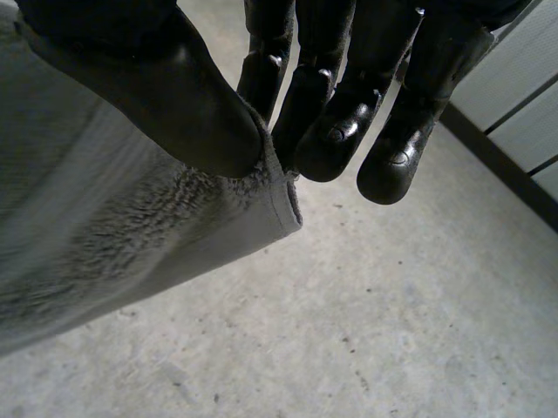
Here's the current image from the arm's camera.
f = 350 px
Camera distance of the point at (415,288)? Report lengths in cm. 78.0 cm
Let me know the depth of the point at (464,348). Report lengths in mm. 743 mm
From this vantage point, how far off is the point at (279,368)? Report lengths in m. 0.569 m
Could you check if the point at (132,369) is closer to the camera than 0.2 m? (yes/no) No
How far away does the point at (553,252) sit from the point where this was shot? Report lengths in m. 1.109 m
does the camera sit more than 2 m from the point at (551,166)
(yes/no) No
